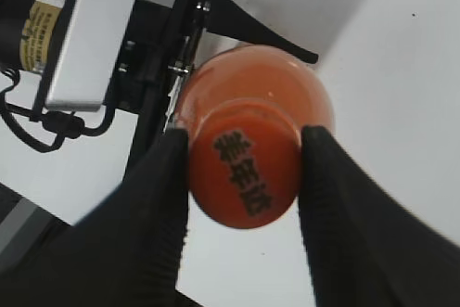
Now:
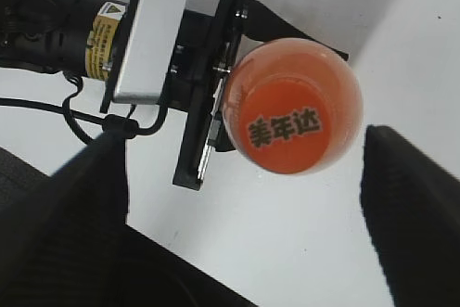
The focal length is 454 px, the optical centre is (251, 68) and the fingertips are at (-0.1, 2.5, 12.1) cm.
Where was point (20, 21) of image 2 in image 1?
out of view
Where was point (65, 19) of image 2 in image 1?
out of view
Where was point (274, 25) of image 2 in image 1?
[238, 20]
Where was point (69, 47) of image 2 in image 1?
[0, 37]
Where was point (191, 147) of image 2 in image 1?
[142, 151]
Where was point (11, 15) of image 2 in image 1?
out of view
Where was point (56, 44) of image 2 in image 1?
out of view
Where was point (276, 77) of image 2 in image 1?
[237, 100]
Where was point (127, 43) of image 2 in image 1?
[63, 42]
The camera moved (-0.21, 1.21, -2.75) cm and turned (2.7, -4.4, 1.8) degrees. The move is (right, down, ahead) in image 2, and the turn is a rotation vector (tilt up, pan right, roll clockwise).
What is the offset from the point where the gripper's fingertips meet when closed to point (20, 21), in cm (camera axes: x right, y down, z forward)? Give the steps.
In image 1: out of view, so can't triangulate
Depth by eye ≈ 27.9 cm
Right of the camera ≈ -14.0 cm
Down from the camera ≈ -2.8 cm
From the fingertips = (right, down, depth) - fingertips = (-14.0, -2.8, 27.9) - (-0.1, 2.5, 12.1) = (-13.9, -5.3, 15.8) cm
Between the fingers? no
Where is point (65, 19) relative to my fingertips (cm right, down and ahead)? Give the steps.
In image 1: out of view, so can't triangulate
Depth by eye ≈ 28.3 cm
Right of the camera = (x - centre x) × depth / focal length = (65 - 251) × 28.3 / 454 = -11.6 cm
Down from the camera = (y - centre y) × depth / focal length = (19 - 68) × 28.3 / 454 = -3.1 cm
From the fingertips = (right, down, depth) - fingertips = (-11.6, -3.1, 28.3) - (-0.1, 2.5, 12.1) = (-11.5, -5.6, 16.2) cm
Between the fingers? no
